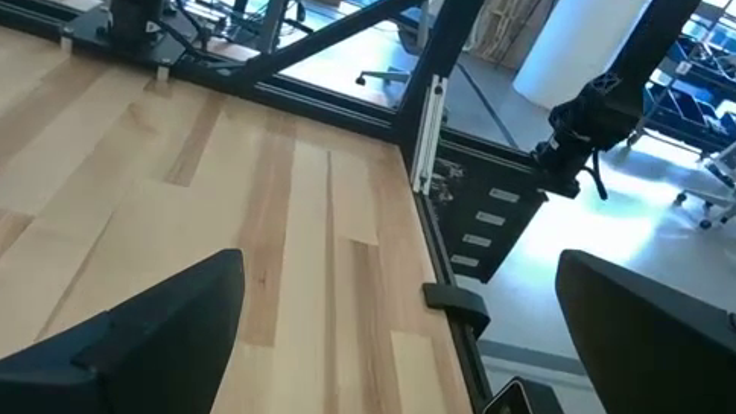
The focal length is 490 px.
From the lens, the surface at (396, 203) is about 53.5 centimeters away.
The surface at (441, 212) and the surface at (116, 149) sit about 43.9 centimeters from each other.
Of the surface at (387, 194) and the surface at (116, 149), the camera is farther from the surface at (387, 194).
